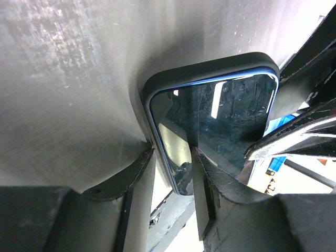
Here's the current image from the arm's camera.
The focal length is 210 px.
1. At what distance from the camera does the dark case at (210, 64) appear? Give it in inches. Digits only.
4.3
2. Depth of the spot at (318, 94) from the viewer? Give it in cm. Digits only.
15.6
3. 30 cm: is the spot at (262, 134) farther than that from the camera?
No.
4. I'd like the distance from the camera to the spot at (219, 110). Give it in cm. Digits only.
12.4
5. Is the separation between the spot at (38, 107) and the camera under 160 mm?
Yes.
